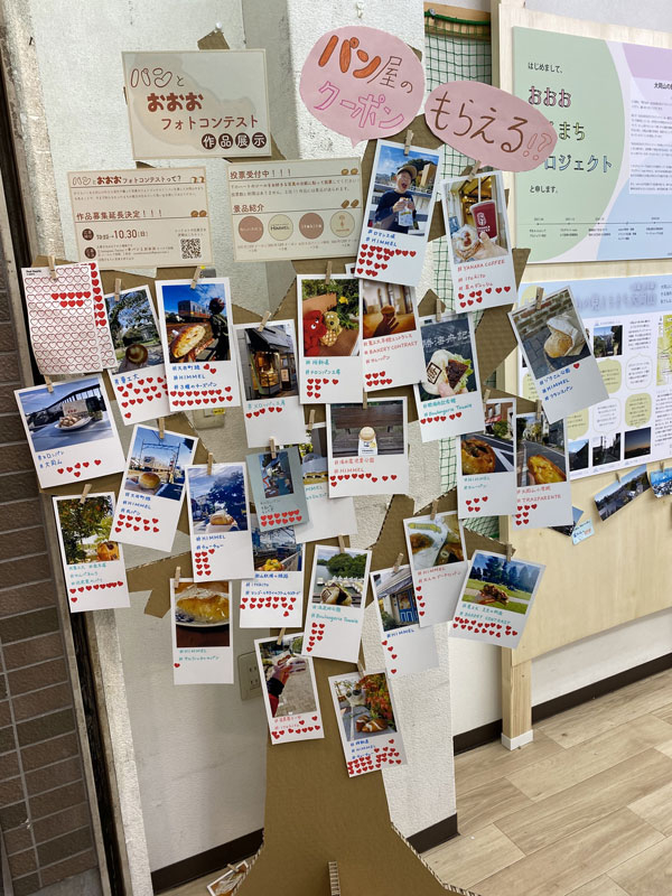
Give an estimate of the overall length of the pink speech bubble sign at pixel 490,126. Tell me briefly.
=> 0.26 m.
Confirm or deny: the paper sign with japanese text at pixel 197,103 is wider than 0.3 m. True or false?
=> false
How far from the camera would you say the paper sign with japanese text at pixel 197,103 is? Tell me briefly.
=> Close to 1.64 m.
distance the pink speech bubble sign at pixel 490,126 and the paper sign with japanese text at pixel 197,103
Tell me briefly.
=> My estimate is 0.55 m.
